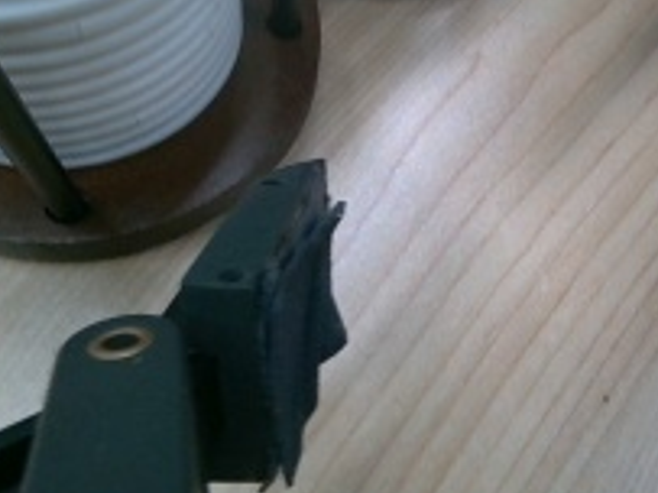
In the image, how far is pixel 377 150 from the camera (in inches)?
6.81

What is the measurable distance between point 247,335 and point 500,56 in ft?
0.457

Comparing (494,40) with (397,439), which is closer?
(397,439)

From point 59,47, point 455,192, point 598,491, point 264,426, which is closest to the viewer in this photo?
point 264,426

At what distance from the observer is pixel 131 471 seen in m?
0.056

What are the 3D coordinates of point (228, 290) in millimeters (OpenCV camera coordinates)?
(-10, 4, 72)

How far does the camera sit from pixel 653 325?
160mm

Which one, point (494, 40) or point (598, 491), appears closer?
point (598, 491)

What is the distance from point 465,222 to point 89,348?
113 mm

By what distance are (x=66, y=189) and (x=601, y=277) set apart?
118 mm

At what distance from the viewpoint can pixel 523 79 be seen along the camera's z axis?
0.184 m

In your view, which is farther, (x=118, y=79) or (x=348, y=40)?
(x=348, y=40)

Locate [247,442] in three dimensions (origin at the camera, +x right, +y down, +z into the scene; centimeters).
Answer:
(-0.8, 2.0, 7.6)

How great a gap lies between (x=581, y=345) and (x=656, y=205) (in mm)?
45

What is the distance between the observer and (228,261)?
0.252ft

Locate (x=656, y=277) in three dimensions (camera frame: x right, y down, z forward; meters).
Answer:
(0.081, 0.008, 0.165)

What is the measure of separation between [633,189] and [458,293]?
0.186 feet

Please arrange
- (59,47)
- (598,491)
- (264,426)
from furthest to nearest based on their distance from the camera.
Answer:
(598,491) → (59,47) → (264,426)

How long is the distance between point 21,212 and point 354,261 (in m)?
0.069

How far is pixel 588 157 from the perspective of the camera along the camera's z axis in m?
0.176

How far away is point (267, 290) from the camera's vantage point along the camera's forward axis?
75mm

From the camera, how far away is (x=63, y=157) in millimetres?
148

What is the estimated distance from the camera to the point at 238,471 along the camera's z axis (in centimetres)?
7.8
